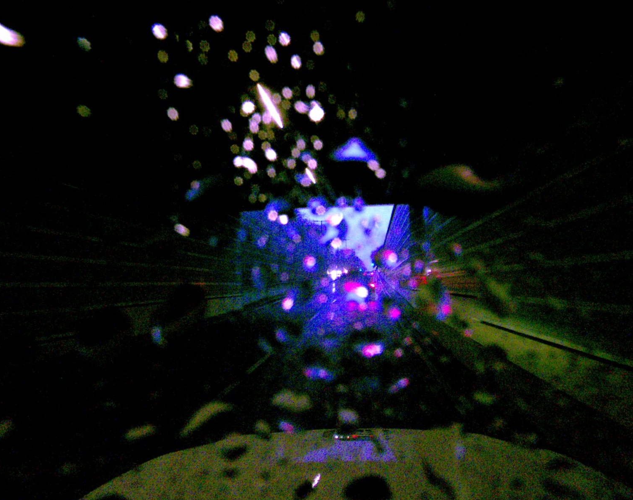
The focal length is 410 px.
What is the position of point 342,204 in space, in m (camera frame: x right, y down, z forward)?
(1.23, -2.08, 19.06)

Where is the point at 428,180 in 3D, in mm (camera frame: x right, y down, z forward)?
(4170, -2560, 15183)

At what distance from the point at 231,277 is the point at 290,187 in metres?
4.97

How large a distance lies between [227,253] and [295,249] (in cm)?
1729

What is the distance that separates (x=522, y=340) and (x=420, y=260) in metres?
11.0

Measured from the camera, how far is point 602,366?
13.0ft

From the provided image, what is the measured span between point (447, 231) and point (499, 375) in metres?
6.28

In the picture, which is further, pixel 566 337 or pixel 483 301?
pixel 483 301

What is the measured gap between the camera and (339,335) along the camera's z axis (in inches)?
406

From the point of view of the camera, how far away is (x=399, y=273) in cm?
2652

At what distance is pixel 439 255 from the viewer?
12852 mm

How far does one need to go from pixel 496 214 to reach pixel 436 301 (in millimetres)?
6625

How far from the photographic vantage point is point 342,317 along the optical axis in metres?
15.1

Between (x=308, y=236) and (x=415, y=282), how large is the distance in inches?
1006

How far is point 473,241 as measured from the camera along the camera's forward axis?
8855mm

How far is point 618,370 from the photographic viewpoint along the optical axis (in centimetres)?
368

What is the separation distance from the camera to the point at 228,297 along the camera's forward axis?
59.0ft

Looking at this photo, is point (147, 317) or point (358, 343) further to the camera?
point (147, 317)

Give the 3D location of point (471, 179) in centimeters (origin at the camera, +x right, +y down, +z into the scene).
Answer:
(343, -155, 891)

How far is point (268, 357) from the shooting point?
7.84 meters

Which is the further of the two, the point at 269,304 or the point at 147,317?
the point at 269,304

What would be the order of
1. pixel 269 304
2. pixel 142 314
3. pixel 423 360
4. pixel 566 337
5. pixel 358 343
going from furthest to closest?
pixel 269 304, pixel 142 314, pixel 358 343, pixel 423 360, pixel 566 337

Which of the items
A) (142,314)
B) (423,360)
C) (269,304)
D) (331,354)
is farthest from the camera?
(269,304)
